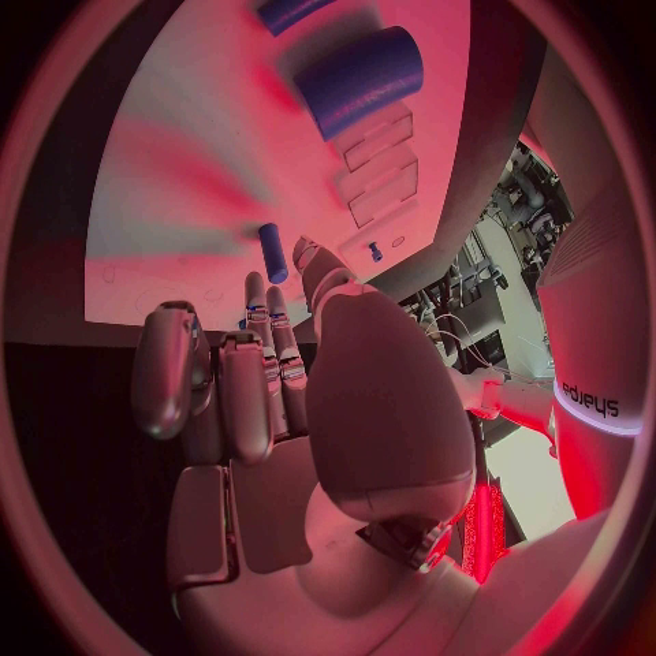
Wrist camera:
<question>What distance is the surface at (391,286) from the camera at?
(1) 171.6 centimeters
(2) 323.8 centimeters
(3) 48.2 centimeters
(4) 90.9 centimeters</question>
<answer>3</answer>
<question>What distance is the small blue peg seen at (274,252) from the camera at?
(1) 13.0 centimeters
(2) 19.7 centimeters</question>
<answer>1</answer>
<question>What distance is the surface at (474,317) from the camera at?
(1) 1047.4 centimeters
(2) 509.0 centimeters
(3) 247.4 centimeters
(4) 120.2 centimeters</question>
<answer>4</answer>
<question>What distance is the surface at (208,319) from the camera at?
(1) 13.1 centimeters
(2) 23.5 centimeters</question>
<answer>2</answer>
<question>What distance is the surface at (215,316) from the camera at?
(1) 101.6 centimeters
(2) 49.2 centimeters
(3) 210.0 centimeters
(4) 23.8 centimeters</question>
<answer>4</answer>
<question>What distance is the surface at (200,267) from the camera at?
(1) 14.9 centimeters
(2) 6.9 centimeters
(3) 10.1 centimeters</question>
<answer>1</answer>
